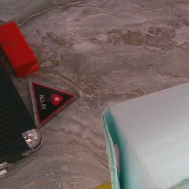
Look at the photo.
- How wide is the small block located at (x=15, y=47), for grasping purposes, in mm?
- Close to 31 millimeters.
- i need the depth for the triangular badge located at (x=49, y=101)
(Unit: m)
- I'd estimate 0.287 meters.
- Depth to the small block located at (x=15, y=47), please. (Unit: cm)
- Roughly 27.0 centimeters.
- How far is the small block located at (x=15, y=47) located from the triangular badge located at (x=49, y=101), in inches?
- It comes to 3.0 inches.
